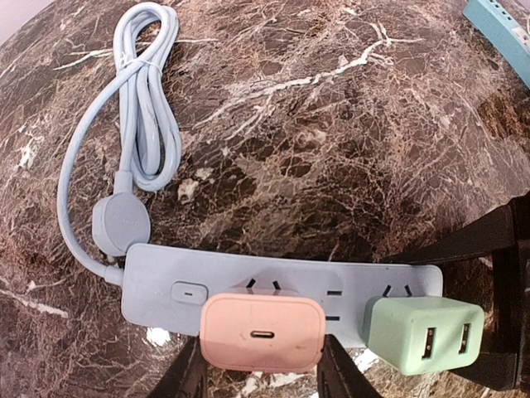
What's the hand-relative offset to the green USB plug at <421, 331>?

0.055 meters to the right, 0.012 meters up, 0.007 meters back

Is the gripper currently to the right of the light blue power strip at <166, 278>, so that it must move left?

yes

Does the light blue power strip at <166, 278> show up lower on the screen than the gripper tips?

no

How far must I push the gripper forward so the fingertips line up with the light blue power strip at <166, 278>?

0.043 meters

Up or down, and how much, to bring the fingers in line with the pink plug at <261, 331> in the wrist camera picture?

0.011 meters up

